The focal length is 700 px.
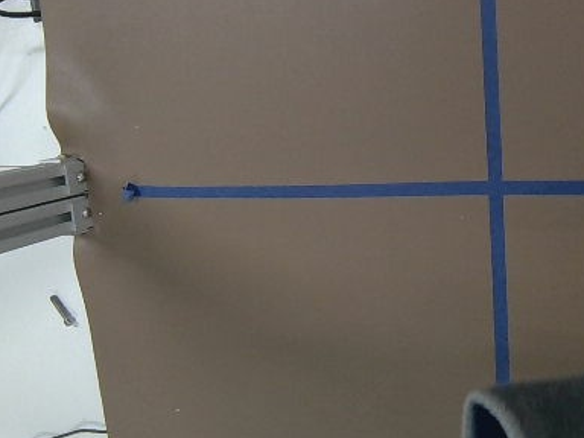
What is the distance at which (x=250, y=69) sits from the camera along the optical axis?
0.548 metres

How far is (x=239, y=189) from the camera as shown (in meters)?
0.579

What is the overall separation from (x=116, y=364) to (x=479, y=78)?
44.0 centimetres

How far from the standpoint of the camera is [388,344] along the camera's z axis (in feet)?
1.776

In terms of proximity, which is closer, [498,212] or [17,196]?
[498,212]

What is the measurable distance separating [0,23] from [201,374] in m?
0.463

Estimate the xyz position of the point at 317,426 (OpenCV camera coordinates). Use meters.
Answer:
(0.021, 0.174, 0.593)

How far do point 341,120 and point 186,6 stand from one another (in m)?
0.159

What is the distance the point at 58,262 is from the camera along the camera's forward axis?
2.814ft

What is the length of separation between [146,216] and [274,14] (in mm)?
217

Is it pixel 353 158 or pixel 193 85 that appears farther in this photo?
pixel 193 85

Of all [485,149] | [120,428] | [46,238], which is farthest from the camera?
[120,428]

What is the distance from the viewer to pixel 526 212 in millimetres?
465

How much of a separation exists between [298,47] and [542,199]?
210 mm

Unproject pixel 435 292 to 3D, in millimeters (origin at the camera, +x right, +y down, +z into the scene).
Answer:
(106, 55, 512)

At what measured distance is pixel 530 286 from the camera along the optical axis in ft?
1.559

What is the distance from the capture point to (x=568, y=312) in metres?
0.466

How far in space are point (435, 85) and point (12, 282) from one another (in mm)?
638

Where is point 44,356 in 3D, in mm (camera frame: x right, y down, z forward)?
(-304, 171, 910)

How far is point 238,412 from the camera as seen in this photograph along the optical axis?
63.2cm

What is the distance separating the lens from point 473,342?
0.506 metres

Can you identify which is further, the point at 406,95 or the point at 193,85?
the point at 193,85

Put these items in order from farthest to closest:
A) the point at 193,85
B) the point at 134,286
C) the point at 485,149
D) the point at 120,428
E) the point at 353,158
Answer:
the point at 120,428
the point at 134,286
the point at 193,85
the point at 353,158
the point at 485,149
